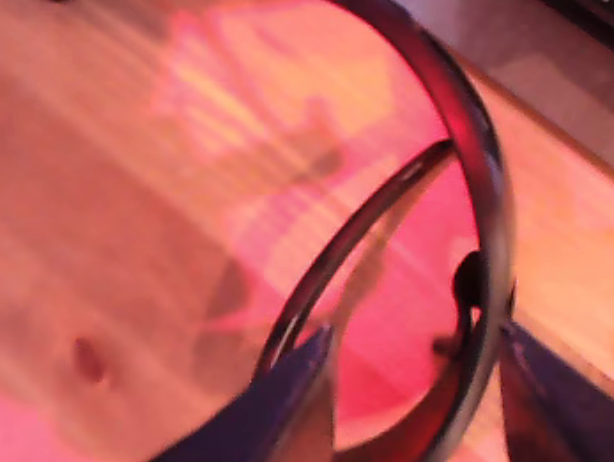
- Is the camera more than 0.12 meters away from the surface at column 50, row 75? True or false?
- True
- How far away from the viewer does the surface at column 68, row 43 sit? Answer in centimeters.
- Roughly 24.9 centimeters from the viewpoint.
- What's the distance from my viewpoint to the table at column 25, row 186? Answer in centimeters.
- Roughly 26.9 centimeters.
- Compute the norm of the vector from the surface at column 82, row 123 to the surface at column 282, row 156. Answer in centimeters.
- Around 6.7 centimeters.
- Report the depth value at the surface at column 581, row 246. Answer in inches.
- Approximately 8.1 inches.
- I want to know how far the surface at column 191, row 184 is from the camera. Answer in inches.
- The depth is 9.7 inches.
